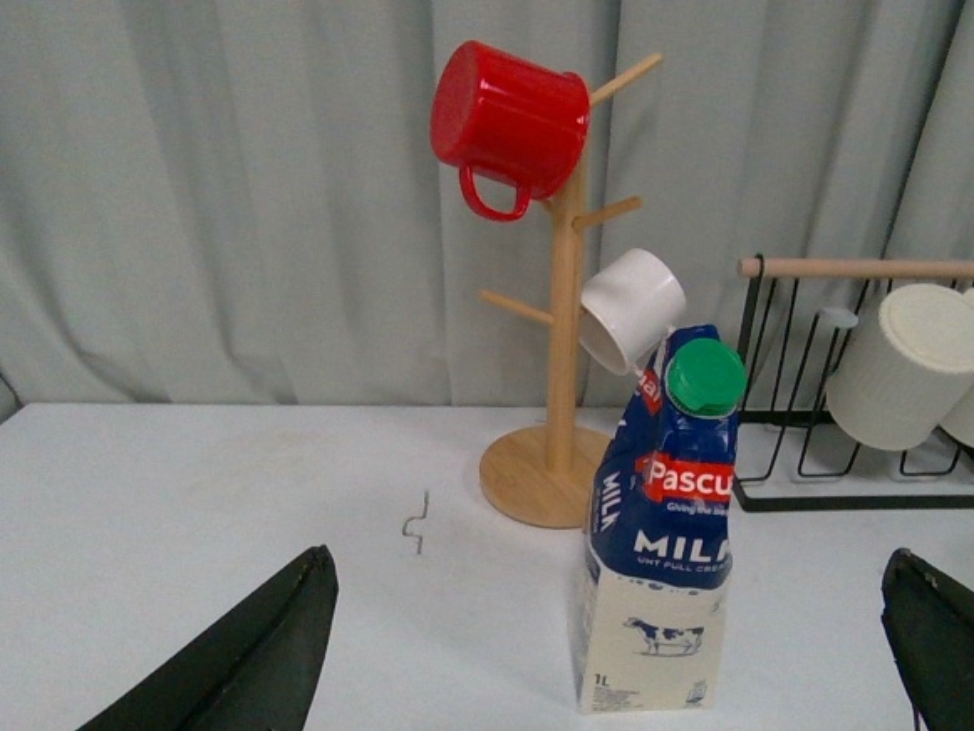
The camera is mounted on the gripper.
Prompt: If the image were wrongly displayed as its mirror image, which way would one look from the wooden mug tree to find the green cap at column 706, row 373, right or left?
Response: left

Prompt: Seen from the wrist camera, should the robot steer its gripper right or left to retreat from the green cap at column 706, row 373?
Response: left

Prompt: Which of the green cap at column 706, row 373 or the wooden mug tree could a straight wire from the camera reach only using the longer length?
Response: the wooden mug tree

Prompt: Would it be correct to say the green cap at column 706, row 373 sits farther from the lens than the wooden mug tree?
Response: no

